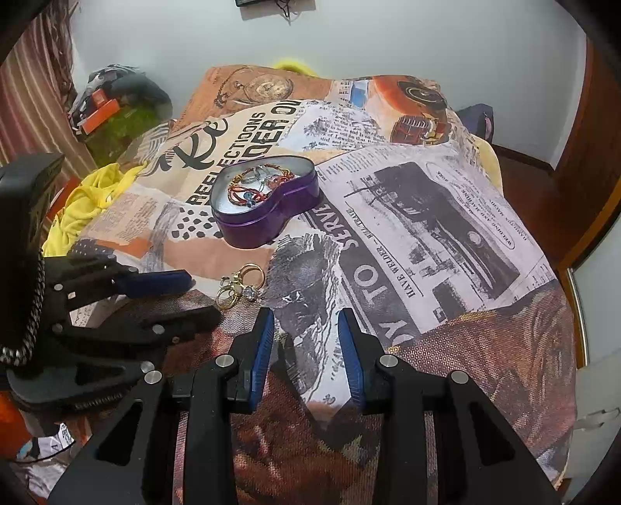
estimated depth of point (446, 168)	8.9 in
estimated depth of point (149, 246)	7.5 in
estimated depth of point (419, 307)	5.2 in
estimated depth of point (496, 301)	4.9 in
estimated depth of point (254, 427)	4.1 in
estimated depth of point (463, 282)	5.3 in
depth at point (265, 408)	4.4 in
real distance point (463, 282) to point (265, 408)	5.8 in
